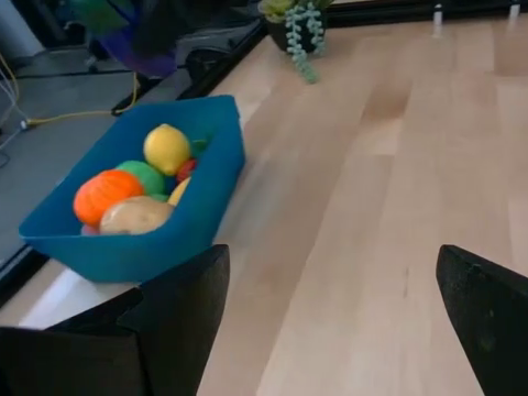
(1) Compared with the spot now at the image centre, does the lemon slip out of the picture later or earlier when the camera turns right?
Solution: earlier
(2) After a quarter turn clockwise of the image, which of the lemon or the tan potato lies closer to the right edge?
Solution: the lemon
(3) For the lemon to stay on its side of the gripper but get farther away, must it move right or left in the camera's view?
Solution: left
